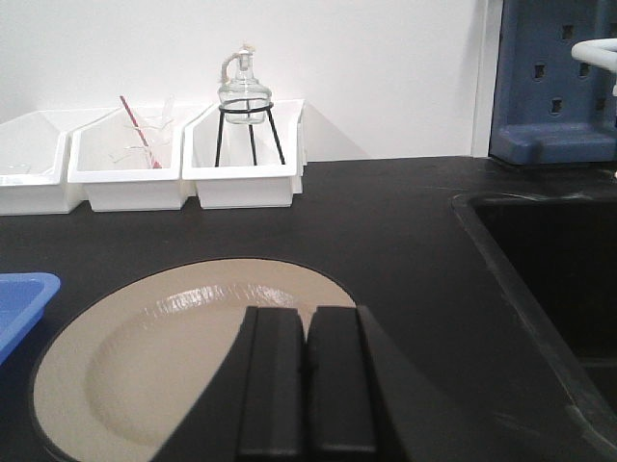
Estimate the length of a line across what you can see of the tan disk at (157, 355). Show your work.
Physical size ~ 21.2 cm
Endpoints: (48, 438), (282, 261)
Size in pixels = sqrt((282 - 48)**2 + (438 - 261)**2) = 293 px
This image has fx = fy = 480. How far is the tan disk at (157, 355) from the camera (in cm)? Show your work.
Depth = focal length * physical size / size in pixels = 480 * 21.2 / 293 = 34.7 cm
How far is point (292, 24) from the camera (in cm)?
77.2
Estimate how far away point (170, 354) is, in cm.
35.7
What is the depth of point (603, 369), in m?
0.723
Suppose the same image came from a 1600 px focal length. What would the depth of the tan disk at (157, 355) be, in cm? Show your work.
Depth = focal length * physical size / size in pixels = 1600 * 21.2 / 293 = 115.8 cm
